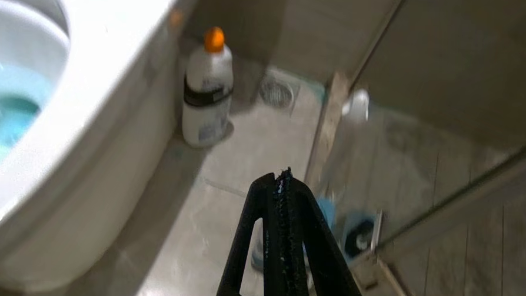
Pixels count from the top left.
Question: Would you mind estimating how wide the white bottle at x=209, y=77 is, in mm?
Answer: 89

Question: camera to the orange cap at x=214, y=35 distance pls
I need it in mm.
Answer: 587

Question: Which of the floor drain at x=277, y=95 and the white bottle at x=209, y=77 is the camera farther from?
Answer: floor drain

